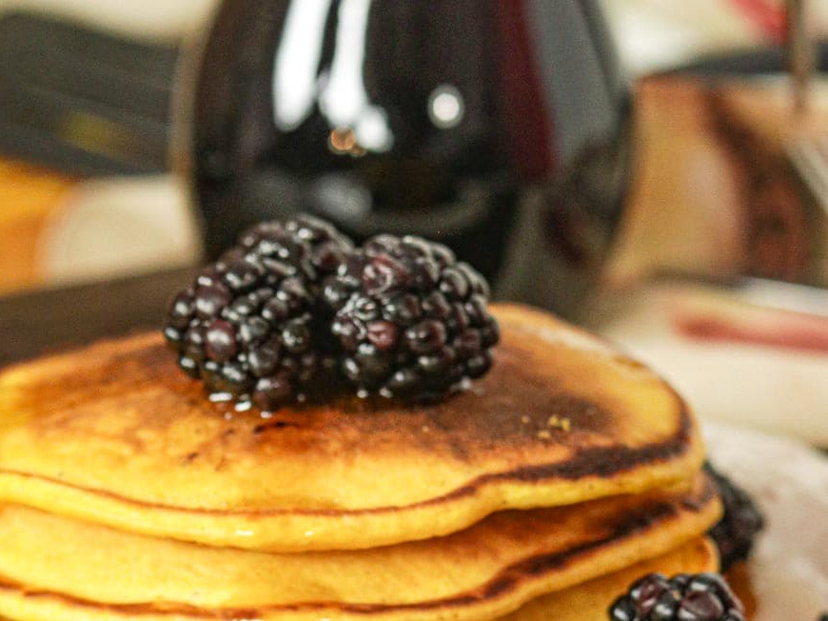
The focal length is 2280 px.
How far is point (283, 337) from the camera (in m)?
0.328
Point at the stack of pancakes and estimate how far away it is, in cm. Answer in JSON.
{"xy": [314, 556], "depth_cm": 32.4}
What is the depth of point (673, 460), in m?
0.337
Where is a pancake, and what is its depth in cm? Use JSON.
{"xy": [303, 581], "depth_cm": 32.0}
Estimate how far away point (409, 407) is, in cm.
33.8
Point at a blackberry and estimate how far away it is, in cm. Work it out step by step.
Position in the image: (257, 315)
Endpoints: (213, 398), (307, 215)
Span in the image = sqrt((307 - 213)^2 + (398 - 215)^2) = 206 px
True span ≈ 3.0 cm
Distance = focal length * true span / span in the image = 2280 * 3.0 / 206 = 33.2 cm
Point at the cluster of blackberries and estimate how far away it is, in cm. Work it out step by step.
Position in the image: (332, 318)
Endpoints: (167, 318), (495, 320)
Span in the image = sqrt((495 - 167)^2 + (320 - 318)^2) = 328 px
True span ≈ 4.8 cm
Distance = focal length * true span / span in the image = 2280 * 4.8 / 328 = 33.4 cm
